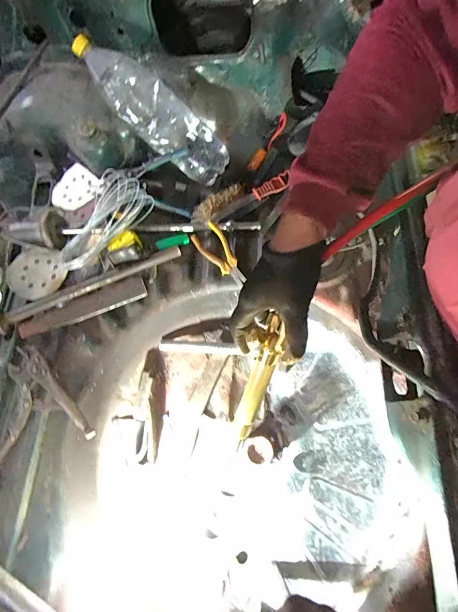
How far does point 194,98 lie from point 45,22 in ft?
1.00

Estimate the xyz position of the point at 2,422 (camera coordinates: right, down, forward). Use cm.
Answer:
(-41.3, 21.2, 62.2)

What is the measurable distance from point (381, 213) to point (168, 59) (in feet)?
1.88

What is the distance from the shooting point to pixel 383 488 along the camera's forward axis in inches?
25.42

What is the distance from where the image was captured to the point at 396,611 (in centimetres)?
48.6

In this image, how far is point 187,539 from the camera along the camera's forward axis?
0.66 m

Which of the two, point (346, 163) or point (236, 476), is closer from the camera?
point (346, 163)

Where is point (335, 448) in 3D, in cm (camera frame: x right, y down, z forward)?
(21.4, 28.6, 68.7)

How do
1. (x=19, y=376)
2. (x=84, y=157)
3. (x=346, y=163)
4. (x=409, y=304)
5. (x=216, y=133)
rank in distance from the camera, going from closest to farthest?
(x=346, y=163)
(x=409, y=304)
(x=19, y=376)
(x=84, y=157)
(x=216, y=133)

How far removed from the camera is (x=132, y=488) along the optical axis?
26.78 inches

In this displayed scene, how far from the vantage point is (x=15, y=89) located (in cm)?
74.5

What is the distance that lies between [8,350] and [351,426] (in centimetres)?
70.0

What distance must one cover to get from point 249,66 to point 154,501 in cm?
89.8

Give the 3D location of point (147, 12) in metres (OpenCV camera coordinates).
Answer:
(-0.151, -0.545, 0.634)

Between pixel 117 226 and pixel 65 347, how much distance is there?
26.1cm

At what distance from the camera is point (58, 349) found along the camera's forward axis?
25.84 inches

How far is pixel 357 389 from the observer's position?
71.4cm

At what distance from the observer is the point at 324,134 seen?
0.34 meters

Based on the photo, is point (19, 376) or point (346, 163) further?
point (19, 376)

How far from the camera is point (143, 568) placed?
0.60 m

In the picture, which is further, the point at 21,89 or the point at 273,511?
the point at 21,89

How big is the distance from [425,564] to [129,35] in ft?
3.44

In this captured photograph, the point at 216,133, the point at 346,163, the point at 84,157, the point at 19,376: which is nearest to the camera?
the point at 346,163
